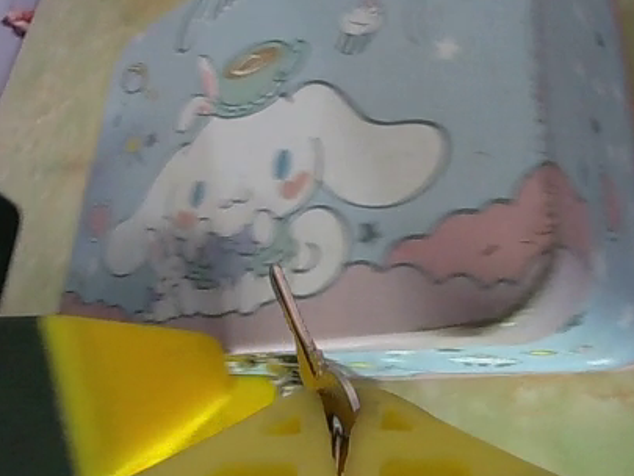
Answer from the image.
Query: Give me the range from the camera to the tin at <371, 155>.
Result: Approximately 13.3 cm.
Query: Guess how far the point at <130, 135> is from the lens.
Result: About 21.4 cm from the camera.
